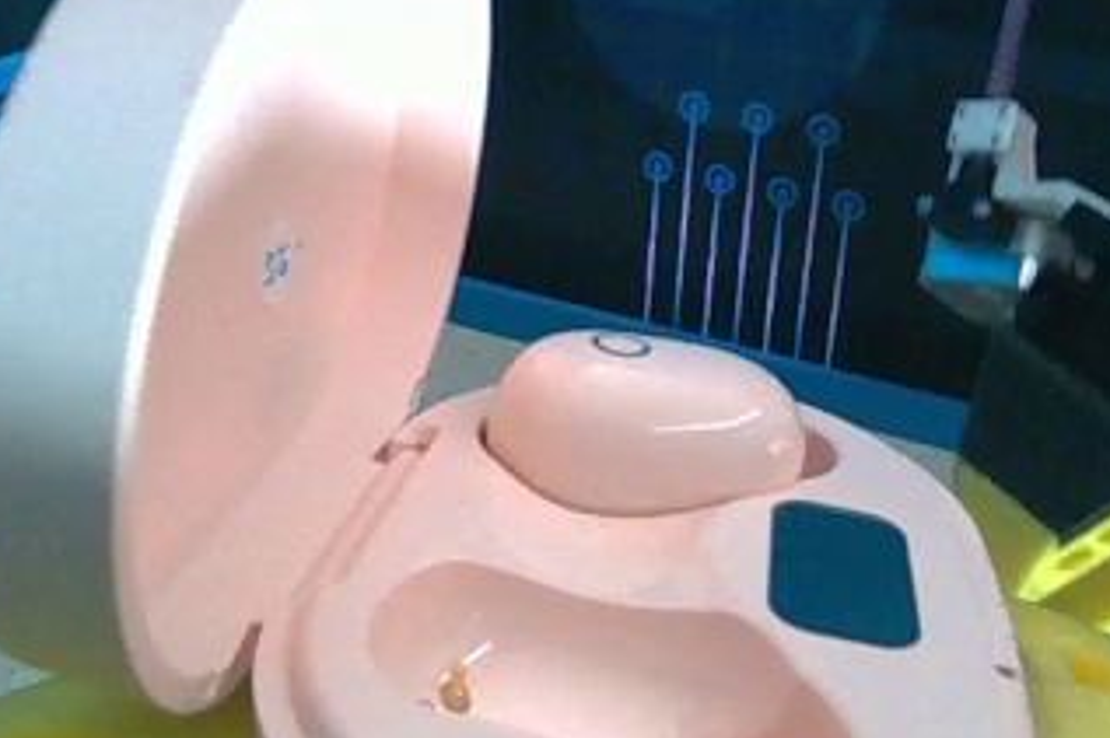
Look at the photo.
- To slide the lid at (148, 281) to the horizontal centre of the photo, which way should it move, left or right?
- right
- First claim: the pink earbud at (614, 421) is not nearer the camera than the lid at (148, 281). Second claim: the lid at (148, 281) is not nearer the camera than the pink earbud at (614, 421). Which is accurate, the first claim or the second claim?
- the first claim
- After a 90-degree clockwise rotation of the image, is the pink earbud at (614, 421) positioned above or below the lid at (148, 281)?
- below
